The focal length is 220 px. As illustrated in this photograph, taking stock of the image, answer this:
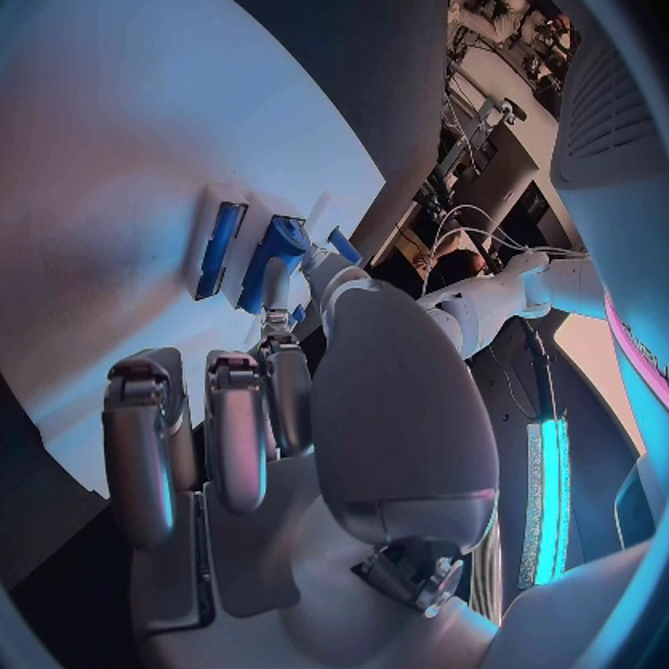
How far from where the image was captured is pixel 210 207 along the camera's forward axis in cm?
8.6

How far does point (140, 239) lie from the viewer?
67 millimetres

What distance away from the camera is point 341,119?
5.00 inches

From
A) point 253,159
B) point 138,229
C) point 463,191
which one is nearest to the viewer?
point 138,229

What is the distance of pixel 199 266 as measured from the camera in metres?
0.10

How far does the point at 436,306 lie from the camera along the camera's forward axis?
36.0cm

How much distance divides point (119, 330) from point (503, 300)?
0.53 meters

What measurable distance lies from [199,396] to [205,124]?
249mm

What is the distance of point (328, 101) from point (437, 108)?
0.28m

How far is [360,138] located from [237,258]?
0.14 meters

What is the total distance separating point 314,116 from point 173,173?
0.09 meters

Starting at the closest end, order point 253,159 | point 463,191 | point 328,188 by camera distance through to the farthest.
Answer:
point 253,159 → point 328,188 → point 463,191

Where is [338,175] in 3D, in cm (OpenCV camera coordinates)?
(0.6, -11.7, 17.7)

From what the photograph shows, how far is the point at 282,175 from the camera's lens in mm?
122

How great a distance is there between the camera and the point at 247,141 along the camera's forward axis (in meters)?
0.08

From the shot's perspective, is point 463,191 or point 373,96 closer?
point 373,96

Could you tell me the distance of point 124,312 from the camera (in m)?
0.08

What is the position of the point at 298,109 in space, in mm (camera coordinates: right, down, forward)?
(-18, -101, 94)

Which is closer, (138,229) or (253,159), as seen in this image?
(138,229)

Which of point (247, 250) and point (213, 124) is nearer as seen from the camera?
point (213, 124)

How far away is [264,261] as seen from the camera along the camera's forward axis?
12.5 centimetres

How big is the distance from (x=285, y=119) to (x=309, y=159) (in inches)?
1.62

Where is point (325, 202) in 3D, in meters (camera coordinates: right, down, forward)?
(-0.007, -0.101, 0.191)
